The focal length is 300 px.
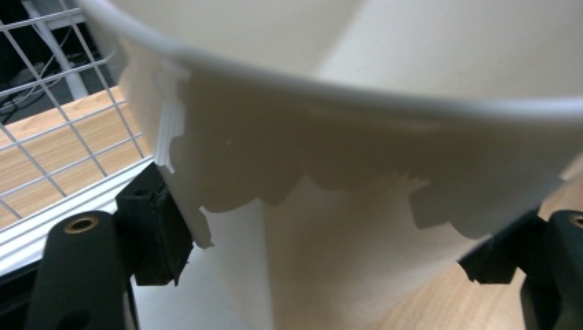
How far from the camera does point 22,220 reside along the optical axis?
16.7 cm

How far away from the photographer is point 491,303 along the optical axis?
148mm

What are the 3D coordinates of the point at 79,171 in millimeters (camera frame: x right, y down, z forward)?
(-154, 4, 214)

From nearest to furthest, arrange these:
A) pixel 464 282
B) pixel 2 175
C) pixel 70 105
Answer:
pixel 464 282
pixel 2 175
pixel 70 105

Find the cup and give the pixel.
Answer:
[358,171]

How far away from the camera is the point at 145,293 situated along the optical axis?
0.14 metres

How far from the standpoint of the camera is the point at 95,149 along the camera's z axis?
231 millimetres

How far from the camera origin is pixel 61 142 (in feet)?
0.78

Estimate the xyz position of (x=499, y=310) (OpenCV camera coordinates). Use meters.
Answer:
(0.103, 0.072, 0.146)

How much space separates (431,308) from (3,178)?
0.943ft

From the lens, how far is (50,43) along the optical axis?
1.35 m

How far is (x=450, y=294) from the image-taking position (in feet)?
0.50

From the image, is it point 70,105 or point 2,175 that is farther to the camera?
point 70,105

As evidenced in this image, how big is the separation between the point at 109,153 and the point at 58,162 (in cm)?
3.6

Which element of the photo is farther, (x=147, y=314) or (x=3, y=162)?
(x=3, y=162)

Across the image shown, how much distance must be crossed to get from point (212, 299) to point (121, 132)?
17.2 cm

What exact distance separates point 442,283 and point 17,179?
0.28 meters

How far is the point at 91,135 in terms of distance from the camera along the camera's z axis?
24.2 cm
